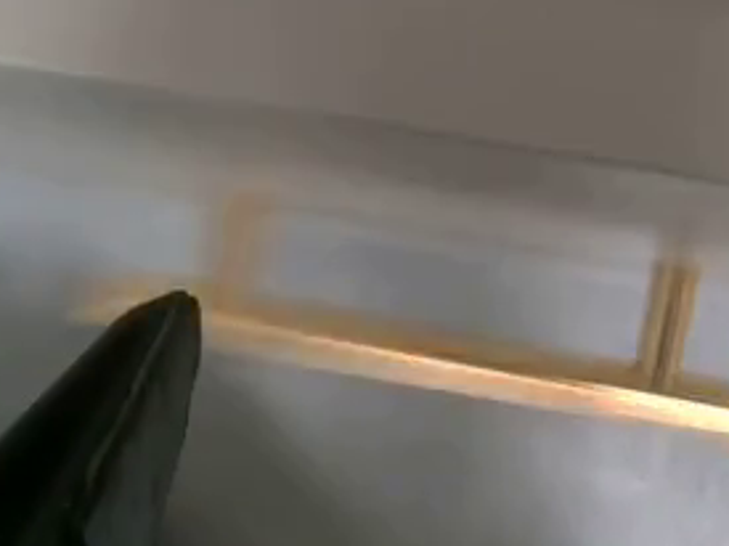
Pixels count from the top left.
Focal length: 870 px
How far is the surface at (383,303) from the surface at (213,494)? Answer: 186 millimeters.
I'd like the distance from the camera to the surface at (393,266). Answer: 627 millimeters.
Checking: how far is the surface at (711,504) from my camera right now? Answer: 590 millimeters.
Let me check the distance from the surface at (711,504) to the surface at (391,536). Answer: 233 millimeters.
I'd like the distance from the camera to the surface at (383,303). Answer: 628 millimeters.
